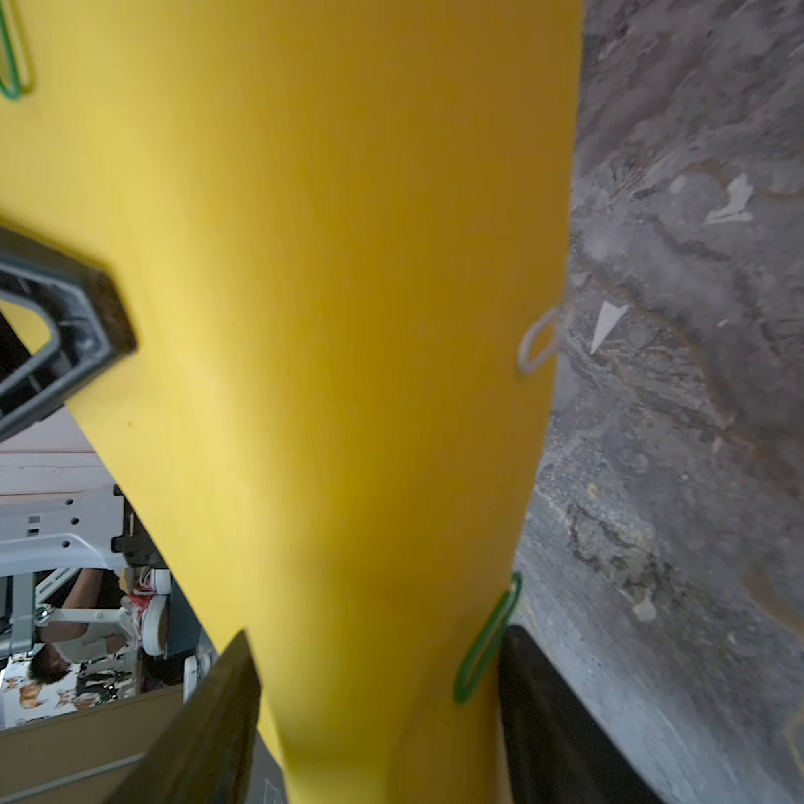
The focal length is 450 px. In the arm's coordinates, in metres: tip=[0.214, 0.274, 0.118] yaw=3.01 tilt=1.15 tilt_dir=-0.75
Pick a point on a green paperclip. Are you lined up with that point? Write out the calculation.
Green paperclip: at (489, 639)
Where the gripper would land if lowered vertically: (385, 654)
Error right in the image ~ 0.019 m
Error up in the image ~ 0.007 m
Image right, in the arm's axes = (cos(yaw), sin(yaw)) = (cos(3.01), sin(3.01)) = (-0.991, 0.131)
Image up, in the arm's axes = (-sin(yaw), cos(yaw)) = (-0.131, -0.991)
Move = error right * image right + error up * image up = 0.019 * (-0.991, 0.131) + 0.007 * (-0.131, -0.991) = (-0.020, -0.004) m
Goal = tip + move = (0.214, 0.274) + (-0.020, -0.004) = (0.194, 0.270) m
Length of the move = sqrt((-0.020)**2 + (-0.004)**2) = 0.02040 m
Lined up (within 0.02 m)? 0.02040 >= 0.02, so no
